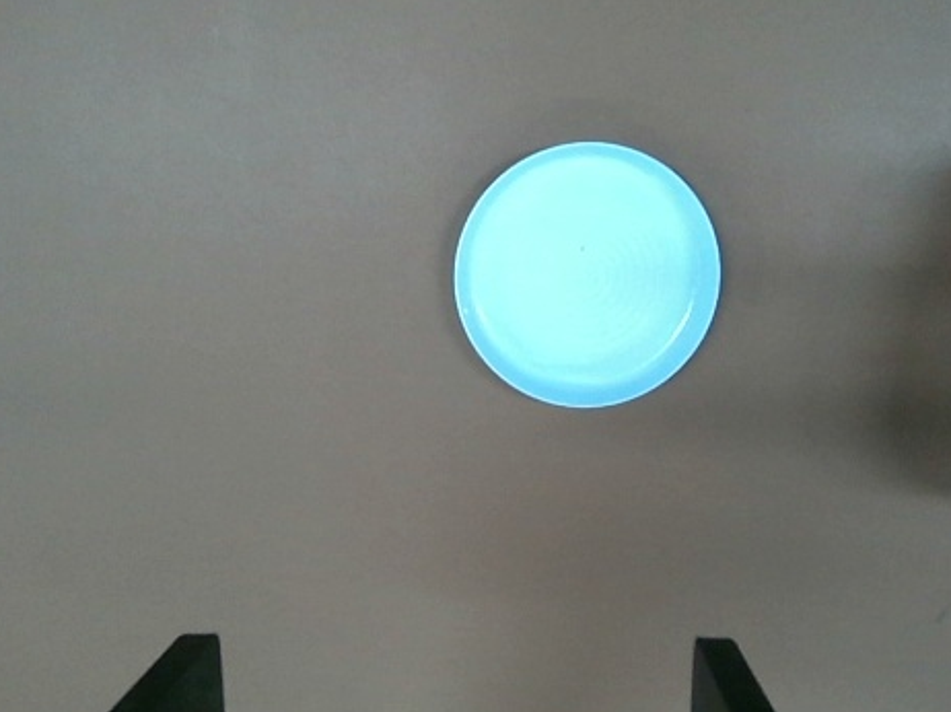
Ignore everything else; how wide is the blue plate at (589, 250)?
Around 184 mm

